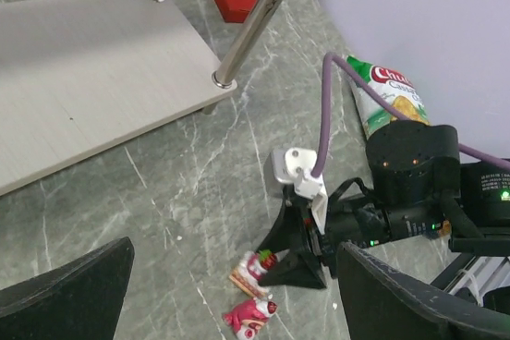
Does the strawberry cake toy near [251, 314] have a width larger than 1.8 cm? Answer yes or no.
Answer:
yes
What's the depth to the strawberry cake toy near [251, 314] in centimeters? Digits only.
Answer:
40.3
